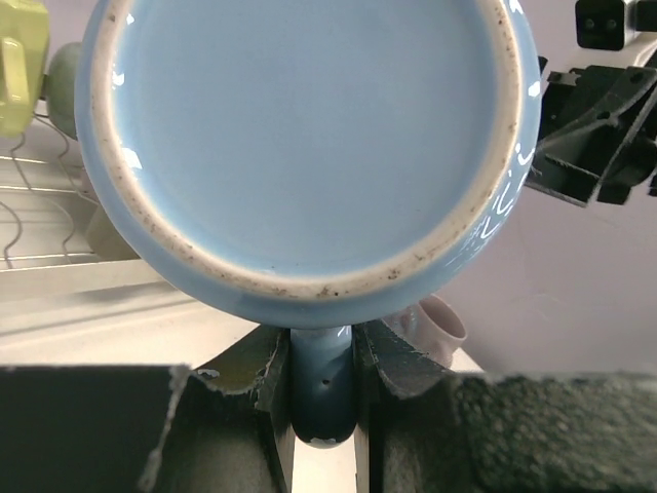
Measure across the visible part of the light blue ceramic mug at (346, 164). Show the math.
Physical span: about 9.4 cm
Endpoints: (86, 164), (530, 164)
Span in pixels = 530 - 86 = 444 px
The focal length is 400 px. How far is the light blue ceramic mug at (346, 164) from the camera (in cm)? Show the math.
Depth = focal length * physical span / span in pixels = 400 * 9.4 / 444 = 8.5 cm
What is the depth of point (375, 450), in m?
0.07
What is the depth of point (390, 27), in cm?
8.4
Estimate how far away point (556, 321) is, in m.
0.66
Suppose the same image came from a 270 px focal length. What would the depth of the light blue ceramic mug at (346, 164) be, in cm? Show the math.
Depth = focal length * physical span / span in pixels = 270 * 9.4 / 444 = 5.7 cm
